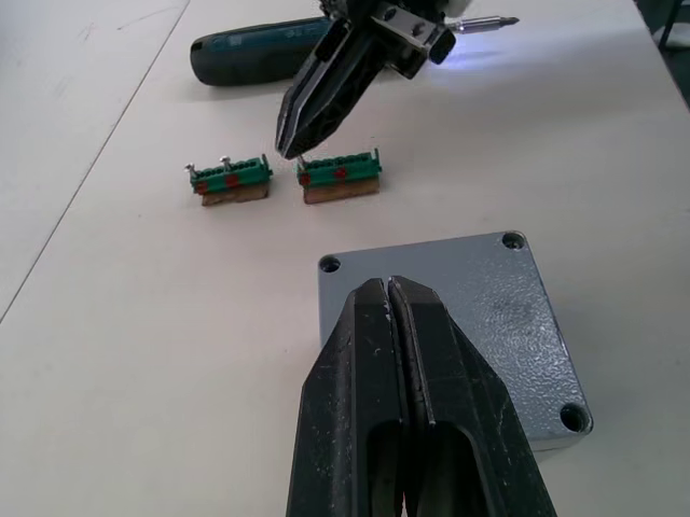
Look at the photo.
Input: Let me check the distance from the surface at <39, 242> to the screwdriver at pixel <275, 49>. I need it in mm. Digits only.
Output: 199
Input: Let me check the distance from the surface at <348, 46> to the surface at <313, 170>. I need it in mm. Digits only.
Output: 66
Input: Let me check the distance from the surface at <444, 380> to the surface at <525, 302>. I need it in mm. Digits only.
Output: 89
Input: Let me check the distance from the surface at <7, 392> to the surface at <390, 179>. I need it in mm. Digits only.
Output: 232
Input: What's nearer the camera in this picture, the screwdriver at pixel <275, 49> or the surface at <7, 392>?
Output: surface at <7, 392>
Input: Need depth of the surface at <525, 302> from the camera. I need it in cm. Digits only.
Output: 13.8
